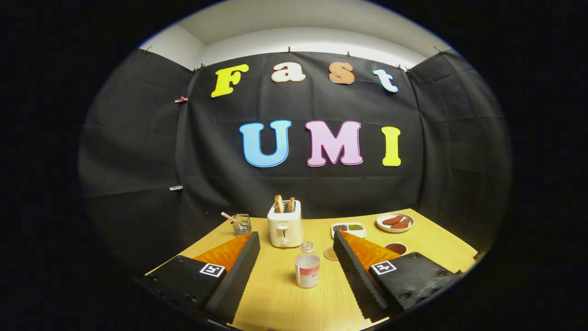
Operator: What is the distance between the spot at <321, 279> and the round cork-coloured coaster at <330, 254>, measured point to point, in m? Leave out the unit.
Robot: 0.139
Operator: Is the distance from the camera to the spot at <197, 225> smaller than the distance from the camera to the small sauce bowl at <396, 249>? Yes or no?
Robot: no
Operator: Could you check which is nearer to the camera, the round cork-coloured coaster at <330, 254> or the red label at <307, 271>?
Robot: red label
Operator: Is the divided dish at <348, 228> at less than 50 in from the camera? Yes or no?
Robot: yes
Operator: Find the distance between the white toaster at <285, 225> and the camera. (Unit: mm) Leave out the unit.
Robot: 496
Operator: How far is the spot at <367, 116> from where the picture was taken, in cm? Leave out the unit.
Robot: 89.0
